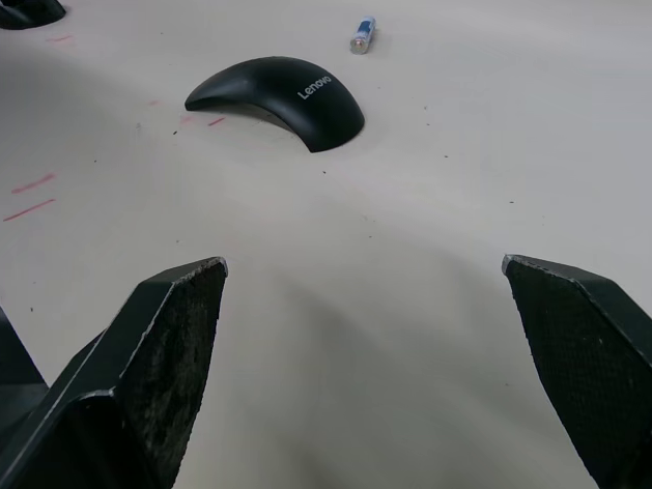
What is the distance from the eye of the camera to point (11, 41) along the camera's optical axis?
34.6 centimetres

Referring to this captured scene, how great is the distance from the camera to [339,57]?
0.941 feet

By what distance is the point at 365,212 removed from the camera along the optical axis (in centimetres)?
18.0

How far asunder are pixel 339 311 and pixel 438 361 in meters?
0.038

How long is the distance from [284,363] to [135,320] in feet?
0.253

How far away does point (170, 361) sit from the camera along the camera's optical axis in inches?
2.66

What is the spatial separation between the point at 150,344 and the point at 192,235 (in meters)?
0.121

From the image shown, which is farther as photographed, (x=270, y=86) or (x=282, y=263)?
(x=270, y=86)

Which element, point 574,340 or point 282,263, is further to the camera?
point 282,263

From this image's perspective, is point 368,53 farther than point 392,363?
Yes

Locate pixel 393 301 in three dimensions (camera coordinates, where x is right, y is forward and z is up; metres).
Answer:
(0.025, 0.147, -0.021)

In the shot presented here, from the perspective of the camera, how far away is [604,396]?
6.5cm

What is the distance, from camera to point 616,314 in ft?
0.214

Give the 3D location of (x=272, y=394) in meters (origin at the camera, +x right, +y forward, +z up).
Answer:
(-0.017, 0.127, -0.047)

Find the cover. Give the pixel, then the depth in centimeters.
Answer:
[280,97], 21.2 centimeters

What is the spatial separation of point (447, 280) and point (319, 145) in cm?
9.9

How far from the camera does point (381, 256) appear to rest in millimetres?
162

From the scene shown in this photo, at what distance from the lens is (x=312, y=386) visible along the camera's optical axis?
0.128 meters
